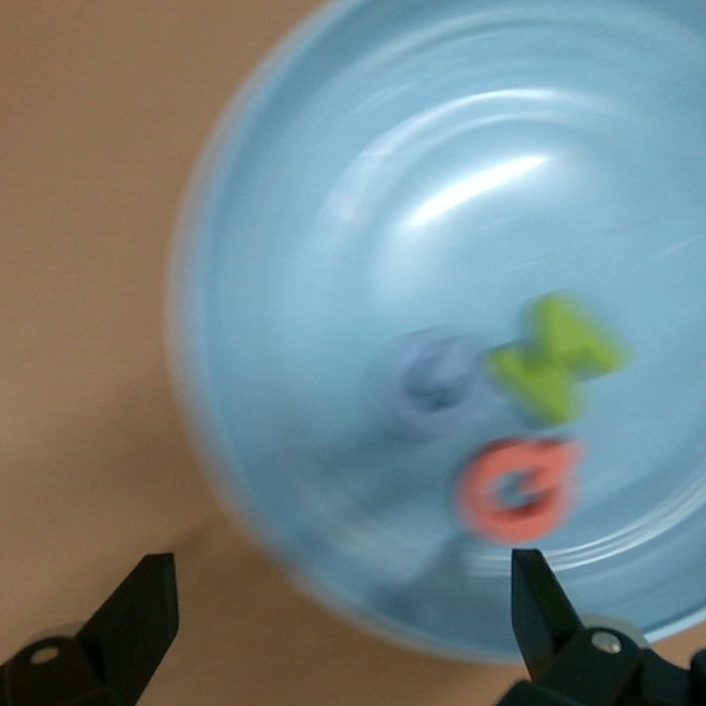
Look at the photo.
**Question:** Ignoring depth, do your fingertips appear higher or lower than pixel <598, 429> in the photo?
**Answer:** Lower.

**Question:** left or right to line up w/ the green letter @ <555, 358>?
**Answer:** right

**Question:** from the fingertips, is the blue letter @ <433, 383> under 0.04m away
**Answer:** No.

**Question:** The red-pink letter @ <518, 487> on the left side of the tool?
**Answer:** No.

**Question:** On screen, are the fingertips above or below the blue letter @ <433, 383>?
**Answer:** Below.

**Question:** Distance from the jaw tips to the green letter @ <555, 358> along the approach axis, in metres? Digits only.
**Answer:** 0.009

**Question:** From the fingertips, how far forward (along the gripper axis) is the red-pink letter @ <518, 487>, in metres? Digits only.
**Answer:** 0.012

